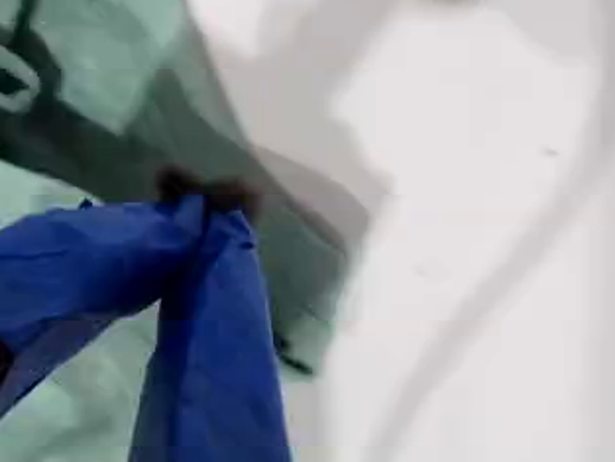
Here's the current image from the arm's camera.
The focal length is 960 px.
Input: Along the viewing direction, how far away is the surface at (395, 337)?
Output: 0.250 metres
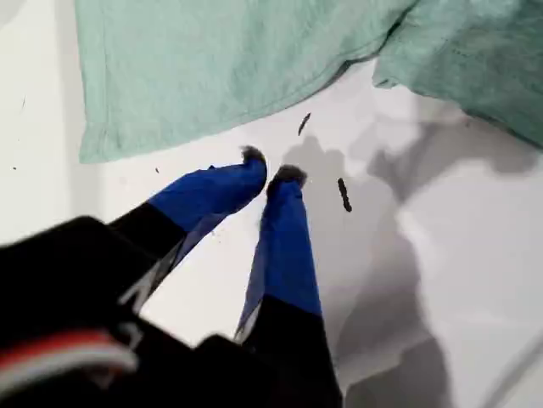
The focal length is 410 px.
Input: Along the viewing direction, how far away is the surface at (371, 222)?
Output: 0.193 metres
